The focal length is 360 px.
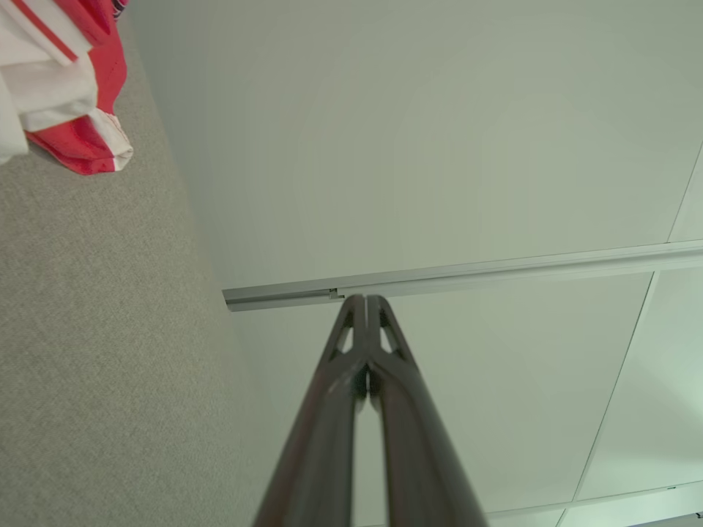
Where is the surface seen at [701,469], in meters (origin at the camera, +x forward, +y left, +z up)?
(1.031, -1.099, -0.653)

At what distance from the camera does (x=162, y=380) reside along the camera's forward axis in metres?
0.276

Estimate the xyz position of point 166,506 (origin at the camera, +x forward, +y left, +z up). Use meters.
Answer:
(0.261, 0.133, -0.175)

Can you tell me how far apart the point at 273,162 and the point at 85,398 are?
0.481 meters

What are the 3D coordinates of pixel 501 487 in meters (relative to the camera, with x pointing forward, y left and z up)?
(1.058, -0.449, -0.675)

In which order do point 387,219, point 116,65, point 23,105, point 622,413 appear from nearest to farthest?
point 23,105 → point 116,65 → point 387,219 → point 622,413

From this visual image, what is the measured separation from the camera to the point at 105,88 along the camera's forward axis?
21.6 cm

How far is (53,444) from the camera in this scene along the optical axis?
0.578 ft

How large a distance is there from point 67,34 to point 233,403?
1.238 ft

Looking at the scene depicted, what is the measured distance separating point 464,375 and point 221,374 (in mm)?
614

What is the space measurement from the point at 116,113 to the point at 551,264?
2.414 feet

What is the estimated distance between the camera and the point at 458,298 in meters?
0.740

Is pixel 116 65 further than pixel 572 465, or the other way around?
pixel 572 465

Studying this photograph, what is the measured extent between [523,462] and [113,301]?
1136 millimetres

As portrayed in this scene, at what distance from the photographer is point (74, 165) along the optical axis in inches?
8.10

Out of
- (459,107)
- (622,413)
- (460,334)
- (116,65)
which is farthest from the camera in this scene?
(622,413)

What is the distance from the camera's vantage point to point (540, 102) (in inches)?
22.09

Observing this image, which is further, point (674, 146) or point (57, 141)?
point (674, 146)

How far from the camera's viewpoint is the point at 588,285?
72.3cm

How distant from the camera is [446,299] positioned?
2.436 feet

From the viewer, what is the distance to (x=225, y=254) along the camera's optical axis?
28.00 inches

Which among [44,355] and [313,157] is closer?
[44,355]

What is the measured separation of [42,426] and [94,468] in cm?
4.6
